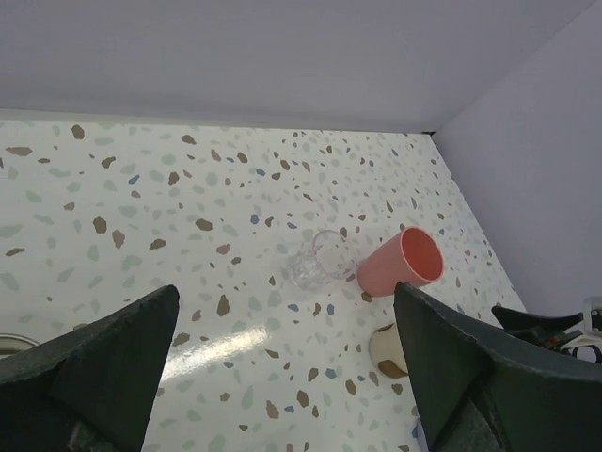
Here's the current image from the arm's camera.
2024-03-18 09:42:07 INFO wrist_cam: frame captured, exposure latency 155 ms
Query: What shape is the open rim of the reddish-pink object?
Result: The rim is round.
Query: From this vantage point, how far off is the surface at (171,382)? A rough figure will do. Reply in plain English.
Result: Estimated at 35 centimetres.
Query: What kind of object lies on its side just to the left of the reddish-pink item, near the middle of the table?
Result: A clear cup
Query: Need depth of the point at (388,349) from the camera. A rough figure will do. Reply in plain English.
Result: About 46 centimetres from the camera.
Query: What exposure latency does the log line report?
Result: The log reports an exposure latency of 155 ms.
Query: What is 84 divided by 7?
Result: 12
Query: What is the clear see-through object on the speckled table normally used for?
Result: Holding drinks
